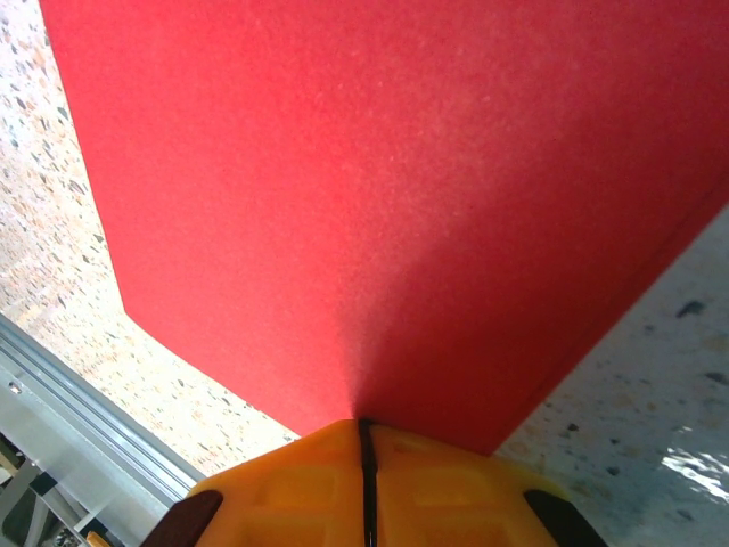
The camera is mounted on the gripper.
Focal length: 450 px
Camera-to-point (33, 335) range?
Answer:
roughly 0.217 meters
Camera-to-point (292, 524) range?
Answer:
roughly 0.057 meters
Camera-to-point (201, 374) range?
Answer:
roughly 0.125 meters
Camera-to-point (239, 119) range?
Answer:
roughly 0.063 meters
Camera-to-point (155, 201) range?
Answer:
roughly 0.087 meters
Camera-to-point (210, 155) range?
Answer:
roughly 0.070 meters
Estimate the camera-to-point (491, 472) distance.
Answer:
roughly 0.067 meters
